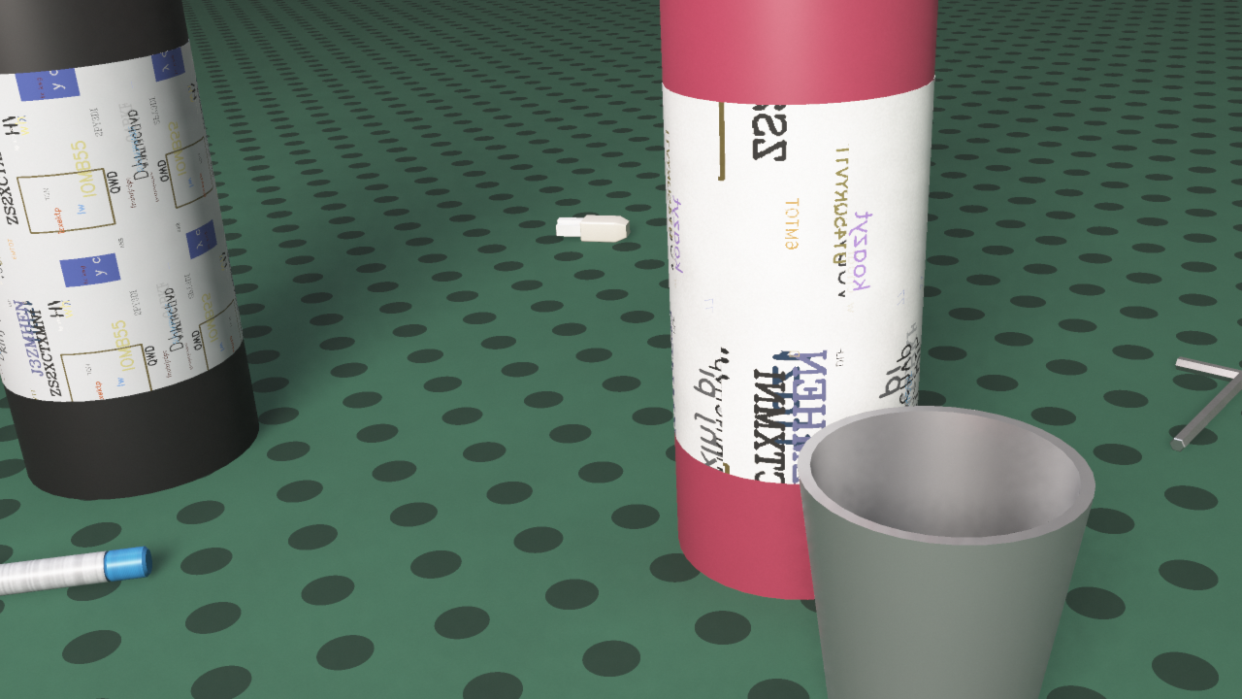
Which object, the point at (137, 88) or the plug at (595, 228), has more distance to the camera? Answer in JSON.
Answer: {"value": "plug at (595, 228)"}
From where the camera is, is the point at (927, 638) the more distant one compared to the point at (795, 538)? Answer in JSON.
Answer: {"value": false}
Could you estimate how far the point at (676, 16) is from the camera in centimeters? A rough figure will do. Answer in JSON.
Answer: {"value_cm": 32}
